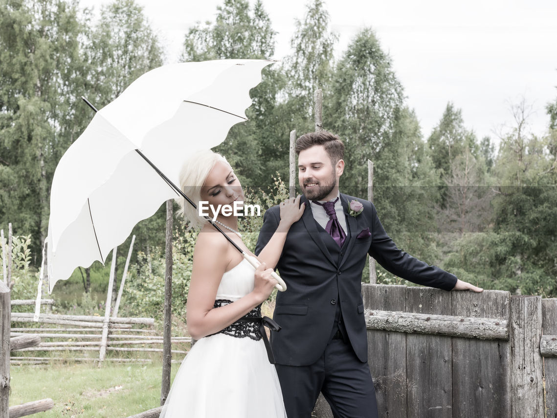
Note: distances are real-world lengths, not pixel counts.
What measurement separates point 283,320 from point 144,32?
822 inches

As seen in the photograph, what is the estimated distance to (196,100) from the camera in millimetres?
2839

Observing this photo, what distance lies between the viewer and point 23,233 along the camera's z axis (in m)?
19.4

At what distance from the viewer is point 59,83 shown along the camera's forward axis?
66.4 feet

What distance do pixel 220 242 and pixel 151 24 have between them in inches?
847

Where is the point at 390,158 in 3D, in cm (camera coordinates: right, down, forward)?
(431, -193, 2082)

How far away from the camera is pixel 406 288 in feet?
11.7

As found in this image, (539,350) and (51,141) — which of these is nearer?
(539,350)

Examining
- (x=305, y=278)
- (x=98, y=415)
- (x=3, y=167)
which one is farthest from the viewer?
(x=3, y=167)

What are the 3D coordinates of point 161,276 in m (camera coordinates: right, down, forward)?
(-2.62, 1.50, 12.09)

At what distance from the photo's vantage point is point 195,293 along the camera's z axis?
225cm

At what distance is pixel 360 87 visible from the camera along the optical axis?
21504mm

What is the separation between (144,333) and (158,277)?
4.14 feet

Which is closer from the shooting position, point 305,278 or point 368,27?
point 305,278

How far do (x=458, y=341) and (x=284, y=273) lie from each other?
130cm

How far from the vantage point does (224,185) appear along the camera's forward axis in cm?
238

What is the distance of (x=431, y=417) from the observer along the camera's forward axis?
3.43m

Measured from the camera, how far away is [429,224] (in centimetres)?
2460

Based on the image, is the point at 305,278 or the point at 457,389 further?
the point at 457,389

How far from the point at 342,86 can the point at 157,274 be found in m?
11.3

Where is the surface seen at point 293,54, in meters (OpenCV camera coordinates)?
(0.60, -6.35, 22.19)

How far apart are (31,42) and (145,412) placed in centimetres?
1876

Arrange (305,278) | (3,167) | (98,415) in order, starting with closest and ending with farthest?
(305,278) → (98,415) → (3,167)
